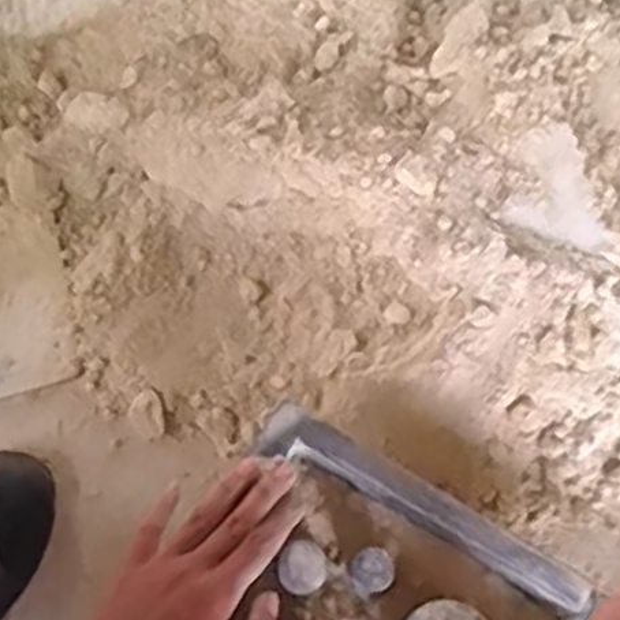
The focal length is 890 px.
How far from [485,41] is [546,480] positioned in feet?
1.172

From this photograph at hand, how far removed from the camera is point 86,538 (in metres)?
0.670

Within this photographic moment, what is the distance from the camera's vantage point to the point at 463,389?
0.649 meters

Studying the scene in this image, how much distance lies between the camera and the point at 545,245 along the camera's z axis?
672mm

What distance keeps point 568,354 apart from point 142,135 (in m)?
0.379

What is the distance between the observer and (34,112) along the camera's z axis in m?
0.761

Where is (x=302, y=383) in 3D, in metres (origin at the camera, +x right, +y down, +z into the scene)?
(-0.006, 0.056, 0.683)

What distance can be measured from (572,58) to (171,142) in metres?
0.345

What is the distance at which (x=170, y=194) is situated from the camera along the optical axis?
2.354 ft

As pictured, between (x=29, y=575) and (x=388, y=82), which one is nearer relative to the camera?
(x=29, y=575)

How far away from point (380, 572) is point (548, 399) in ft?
0.649

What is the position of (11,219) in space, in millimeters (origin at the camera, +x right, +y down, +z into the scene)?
(-253, -77, 734)

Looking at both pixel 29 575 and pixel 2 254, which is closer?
pixel 29 575

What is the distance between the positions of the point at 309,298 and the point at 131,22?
294 mm

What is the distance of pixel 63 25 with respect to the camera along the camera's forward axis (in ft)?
2.537

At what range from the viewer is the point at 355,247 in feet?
2.276

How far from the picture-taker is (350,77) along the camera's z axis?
0.752 metres

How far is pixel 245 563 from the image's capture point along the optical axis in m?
0.525

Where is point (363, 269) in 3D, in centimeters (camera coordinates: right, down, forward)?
(4.1, -3.2, 69.3)

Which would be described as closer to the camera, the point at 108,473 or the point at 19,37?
the point at 108,473

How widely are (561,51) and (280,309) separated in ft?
1.059
